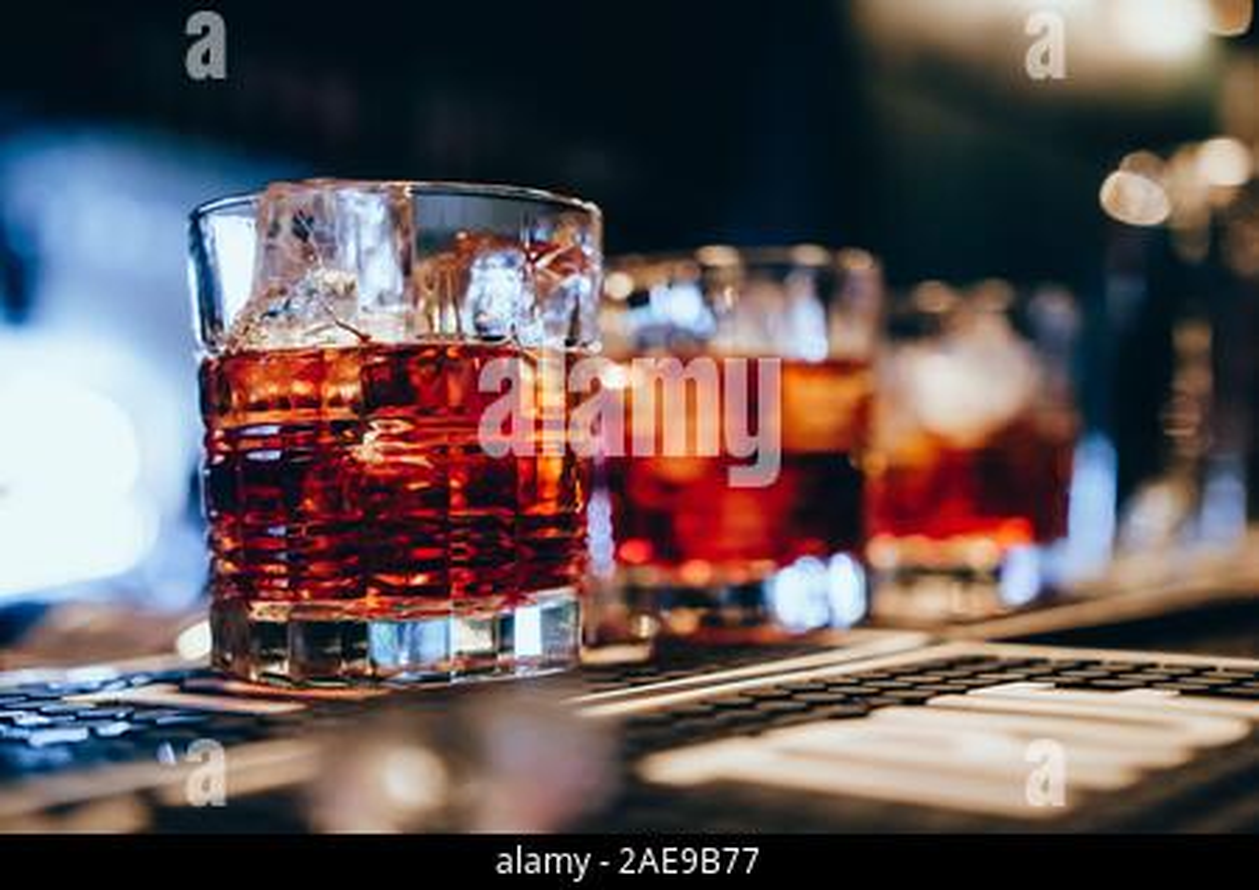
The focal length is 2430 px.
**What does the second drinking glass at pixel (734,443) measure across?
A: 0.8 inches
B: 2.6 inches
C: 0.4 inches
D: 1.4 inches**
B

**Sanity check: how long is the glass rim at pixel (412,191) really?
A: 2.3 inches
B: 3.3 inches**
B

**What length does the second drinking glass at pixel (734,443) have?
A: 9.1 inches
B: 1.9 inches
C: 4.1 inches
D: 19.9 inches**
C

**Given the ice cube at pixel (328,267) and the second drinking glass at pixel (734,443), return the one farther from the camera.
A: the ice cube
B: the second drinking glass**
B

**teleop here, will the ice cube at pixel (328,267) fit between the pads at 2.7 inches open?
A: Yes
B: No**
A

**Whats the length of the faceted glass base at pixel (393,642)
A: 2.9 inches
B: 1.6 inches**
A

